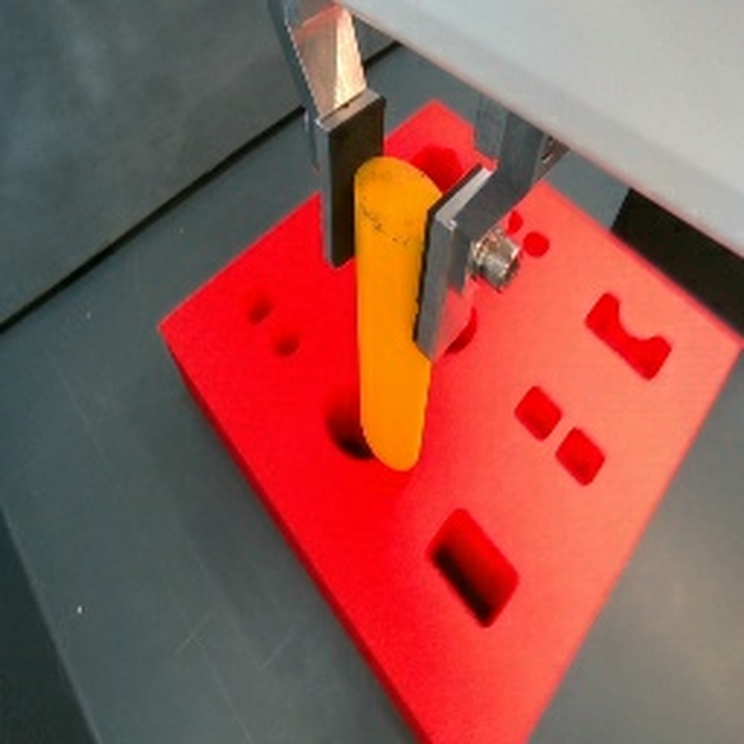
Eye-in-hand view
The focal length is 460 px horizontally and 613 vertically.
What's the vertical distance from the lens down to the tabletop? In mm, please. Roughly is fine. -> about 248 mm
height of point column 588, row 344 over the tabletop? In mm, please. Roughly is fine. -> about 49 mm
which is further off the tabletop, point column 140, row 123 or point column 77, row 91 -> point column 77, row 91
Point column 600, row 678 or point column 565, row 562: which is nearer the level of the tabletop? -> point column 600, row 678
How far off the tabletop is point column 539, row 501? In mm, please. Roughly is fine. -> about 49 mm
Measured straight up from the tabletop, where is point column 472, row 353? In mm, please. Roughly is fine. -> about 49 mm
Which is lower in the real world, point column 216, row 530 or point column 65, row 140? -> point column 216, row 530
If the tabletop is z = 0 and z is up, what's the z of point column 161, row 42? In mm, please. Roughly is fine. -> about 64 mm
